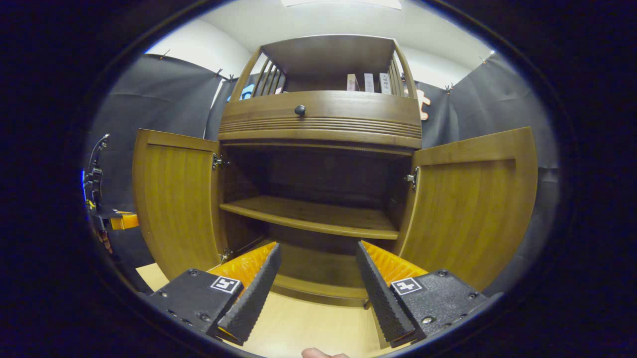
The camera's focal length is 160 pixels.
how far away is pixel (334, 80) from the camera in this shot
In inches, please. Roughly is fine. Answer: 28
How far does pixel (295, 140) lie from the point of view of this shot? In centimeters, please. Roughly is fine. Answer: 36
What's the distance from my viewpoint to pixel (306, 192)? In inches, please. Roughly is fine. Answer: 29
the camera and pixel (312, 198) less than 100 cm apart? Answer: yes
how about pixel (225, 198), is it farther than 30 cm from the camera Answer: yes
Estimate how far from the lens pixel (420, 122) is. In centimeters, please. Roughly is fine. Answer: 30
